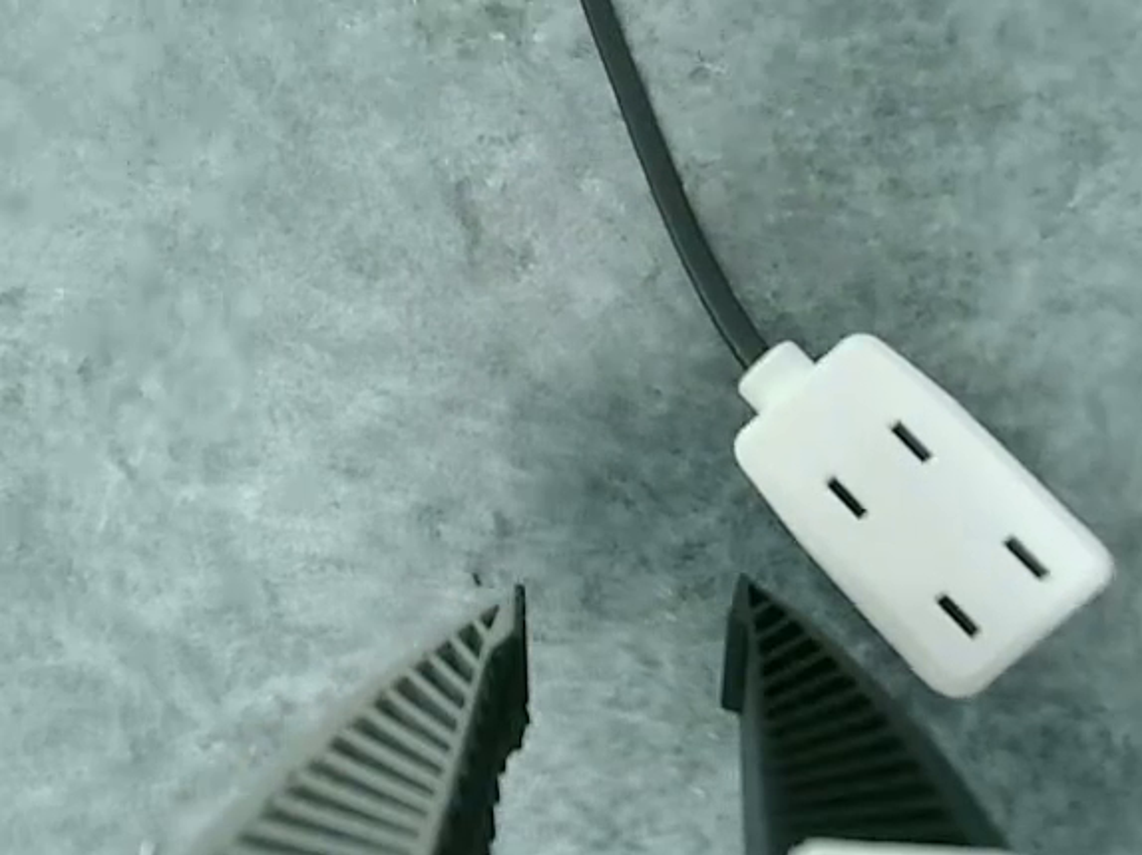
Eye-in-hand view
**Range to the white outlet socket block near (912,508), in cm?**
12.4

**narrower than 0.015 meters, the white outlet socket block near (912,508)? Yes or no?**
No.

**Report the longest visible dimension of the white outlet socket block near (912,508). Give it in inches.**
2.1

